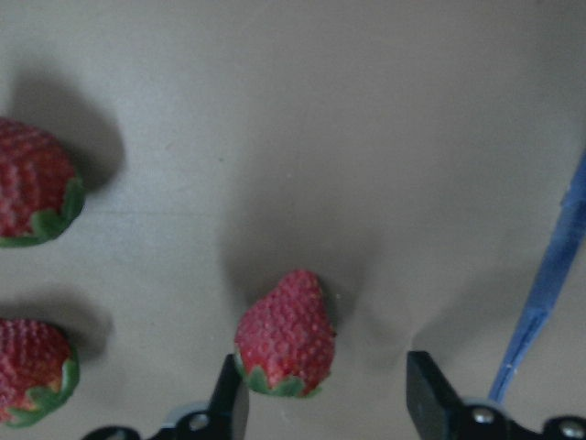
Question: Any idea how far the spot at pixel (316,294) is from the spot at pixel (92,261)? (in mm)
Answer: Just about 71 mm.

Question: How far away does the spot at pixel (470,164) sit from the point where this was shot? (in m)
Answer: Maybe 0.119 m.

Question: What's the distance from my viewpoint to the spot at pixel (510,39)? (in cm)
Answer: Estimated at 10.4 cm.

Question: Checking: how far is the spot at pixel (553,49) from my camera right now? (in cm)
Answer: Estimated at 10.5 cm.

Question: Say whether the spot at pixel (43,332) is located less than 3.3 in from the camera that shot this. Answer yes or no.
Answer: no

